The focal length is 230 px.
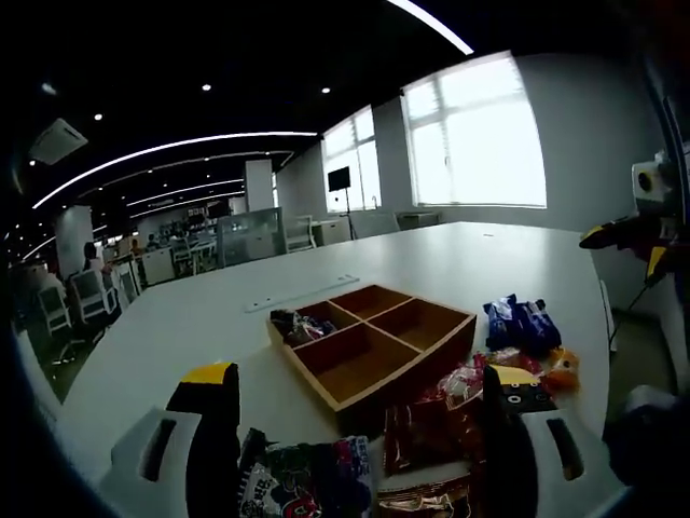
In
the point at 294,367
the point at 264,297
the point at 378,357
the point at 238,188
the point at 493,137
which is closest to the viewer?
the point at 294,367

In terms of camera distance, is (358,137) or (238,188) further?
(238,188)

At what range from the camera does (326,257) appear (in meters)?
0.898

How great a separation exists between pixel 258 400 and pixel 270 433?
0.050 m

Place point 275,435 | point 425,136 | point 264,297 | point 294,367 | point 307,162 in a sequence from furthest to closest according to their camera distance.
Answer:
1. point 307,162
2. point 425,136
3. point 264,297
4. point 294,367
5. point 275,435

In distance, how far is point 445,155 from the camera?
7.645 ft

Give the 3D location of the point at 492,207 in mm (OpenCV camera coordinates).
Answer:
(1410, -574, 2021)

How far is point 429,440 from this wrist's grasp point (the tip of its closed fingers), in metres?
0.103

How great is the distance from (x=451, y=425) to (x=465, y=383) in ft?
0.165

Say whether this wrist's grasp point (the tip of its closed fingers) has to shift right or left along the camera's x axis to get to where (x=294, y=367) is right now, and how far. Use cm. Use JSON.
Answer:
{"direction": "left", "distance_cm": 6.1}

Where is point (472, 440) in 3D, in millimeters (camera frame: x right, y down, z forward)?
(88, 135, 115)

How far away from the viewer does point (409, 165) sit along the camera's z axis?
9.032ft

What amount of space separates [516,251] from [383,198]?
2793mm

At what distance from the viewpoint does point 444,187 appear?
2.477 m

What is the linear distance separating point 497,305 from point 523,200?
2159 millimetres

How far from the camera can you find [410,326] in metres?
0.315

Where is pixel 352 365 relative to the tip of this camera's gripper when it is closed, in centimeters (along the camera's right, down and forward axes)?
(-0.4, 7.1, 12.5)

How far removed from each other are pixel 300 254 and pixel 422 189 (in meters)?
2.253

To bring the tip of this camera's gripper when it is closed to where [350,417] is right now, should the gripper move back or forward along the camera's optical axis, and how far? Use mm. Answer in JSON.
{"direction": "forward", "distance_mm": 20}

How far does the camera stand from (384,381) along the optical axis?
0.165m

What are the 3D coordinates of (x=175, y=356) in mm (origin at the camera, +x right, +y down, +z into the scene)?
(-299, 154, 256)

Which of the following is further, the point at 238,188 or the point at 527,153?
the point at 238,188

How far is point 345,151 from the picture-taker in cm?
383.3

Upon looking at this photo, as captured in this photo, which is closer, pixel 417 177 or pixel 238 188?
pixel 417 177

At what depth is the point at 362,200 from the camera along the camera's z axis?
12.357ft

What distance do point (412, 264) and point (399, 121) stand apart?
110.60 inches

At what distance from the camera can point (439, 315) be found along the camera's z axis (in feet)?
0.951
